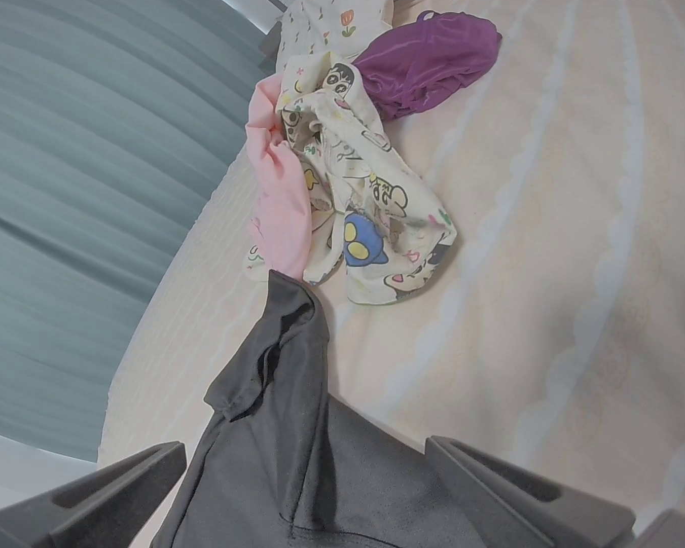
Can you tell how far pixel (351, 348) is from the camera? Give it in inches. 7.3
Can you tell how far pixel (99, 284) is from the camera? Give it in inches. 42.1
Can you tell how far pixel (473, 410) is from the camera? Give it in inches. 4.7
Can you tell how far pixel (78, 310) is from the camera? Give it in inches. 40.2
Can you tell how far pixel (62, 326) is from the camera? Give it in inches. 38.4
Can you tell how far pixel (417, 151) is from the camera? Give it in inches. 10.0
